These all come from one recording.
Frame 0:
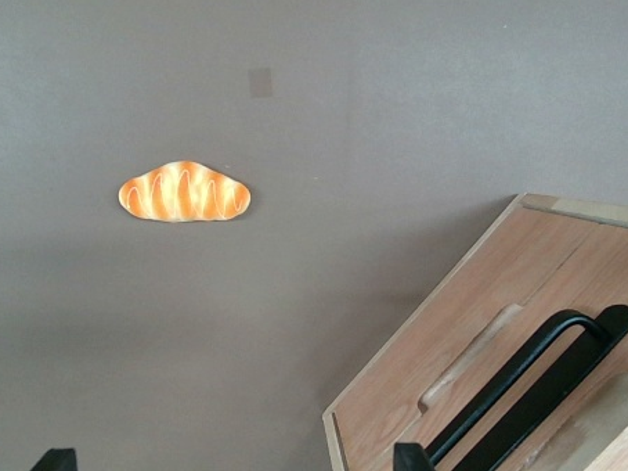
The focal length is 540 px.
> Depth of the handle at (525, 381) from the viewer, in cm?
Somewhere near 38.5 centimeters.
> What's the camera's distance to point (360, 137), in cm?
Point (360, 137) sits about 57.8 centimeters away.
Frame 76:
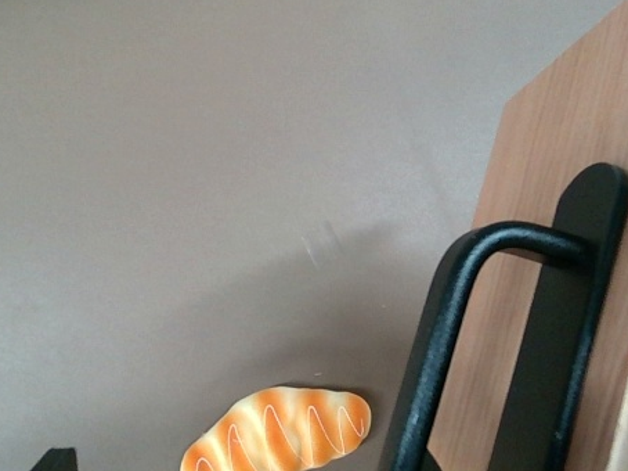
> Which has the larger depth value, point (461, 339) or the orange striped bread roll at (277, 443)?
The orange striped bread roll at (277, 443).
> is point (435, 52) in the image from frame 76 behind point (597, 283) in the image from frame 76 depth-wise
yep
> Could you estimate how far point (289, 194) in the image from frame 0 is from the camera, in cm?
Somewhere near 58.0 centimeters.
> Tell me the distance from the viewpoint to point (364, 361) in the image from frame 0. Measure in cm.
61.3 centimeters, roughly.
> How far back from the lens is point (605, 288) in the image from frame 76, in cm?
Close to 13.6 centimeters.
